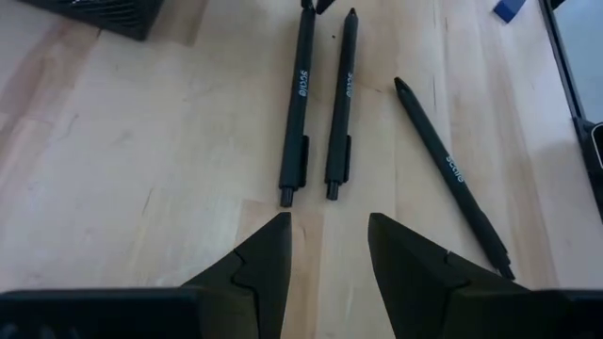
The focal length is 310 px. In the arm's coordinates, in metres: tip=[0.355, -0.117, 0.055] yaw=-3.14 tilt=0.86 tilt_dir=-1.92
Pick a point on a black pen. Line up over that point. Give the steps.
Black pen: pixel (478, 221)
Spot straight below the gripper: (289, 250)
Offset right in the image ~ 0.119 m
Offset up in the image ~ 0.024 m
Image right, in the arm's axes = (cos(yaw), sin(yaw)) = (cos(-3.14), sin(-3.14)) = (-1.000, -0.002)
Image up, in the arm's axes = (-sin(yaw), cos(yaw)) = (0.002, -1.000)
Move = offset right * image right + offset up * image up = 0.119 * (-1.000, -0.002) + 0.024 * (0.002, -1.000) = (-0.119, -0.024) m
Goal = tip + move = (0.355, -0.117) + (-0.119, -0.024) = (0.236, -0.141) m
Length of the move = sqrt((-0.119)**2 + (-0.024)**2) = 0.121 m
Lined up before moving (within 0.02 m)? 0.121 >= 0.02, so no
